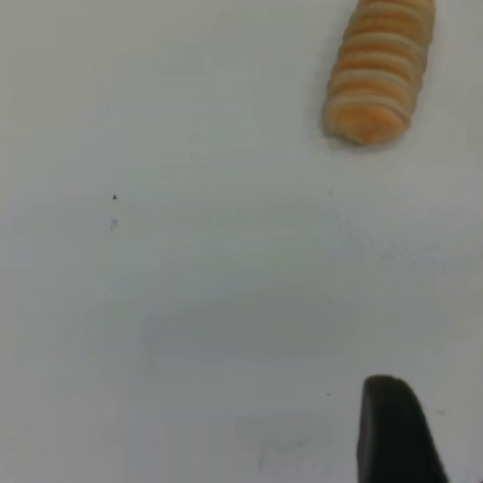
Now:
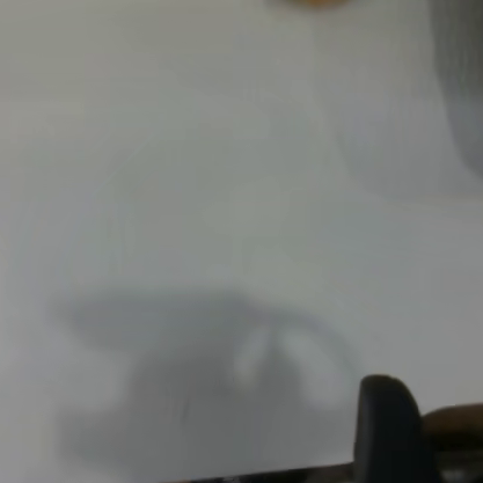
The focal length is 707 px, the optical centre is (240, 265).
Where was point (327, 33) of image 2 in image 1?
[378, 168]
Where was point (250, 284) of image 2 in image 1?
[320, 351]
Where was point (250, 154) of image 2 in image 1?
[318, 251]
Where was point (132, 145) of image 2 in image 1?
[223, 244]
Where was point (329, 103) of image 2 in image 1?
[382, 216]
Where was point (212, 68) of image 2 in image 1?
[288, 192]
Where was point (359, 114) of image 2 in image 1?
[408, 223]
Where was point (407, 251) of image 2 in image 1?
[458, 329]
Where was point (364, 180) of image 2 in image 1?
[415, 271]
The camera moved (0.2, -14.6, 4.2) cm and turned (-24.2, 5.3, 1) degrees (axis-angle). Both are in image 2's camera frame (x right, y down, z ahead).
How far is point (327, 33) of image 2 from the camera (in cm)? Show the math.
Match in image 1: (378, 168)
Lens distortion: small
Without the rotation = (378, 168) rotated by (24.2, -5.3, -1) degrees = (323, -175)
Parallax in y = -175 − 33 = -208 px
Pixels from centre = -175 − 265 = -440 px
Depth = (focal length × move down − pixels from centre × move ahead) / parallax = (707 × (-14.6) − (-440) × 4.2) / (-208) = (-10322.2 − (-1848)) / (-208) = -8474.2 / (-208) = 40.7 cm
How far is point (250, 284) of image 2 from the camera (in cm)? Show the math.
Match in image 1: (320, 351)
Lens distortion: small
Without the rotation = (320, 351) rotated by (24.2, -5.3, -1) degrees = (254, 45)
Parallax in y = 45 − 284 = -239 px
Pixels from centre = 45 − 265 = -220 px
Depth = (focal length × move down − pixels from centre × move ahead) / parallax = (707 × (-14.6) − (-220) × 4.2) / (-239) = (-10322.2 − (-924)) / (-239) = -9398.2 / (-239) = 39.3 cm
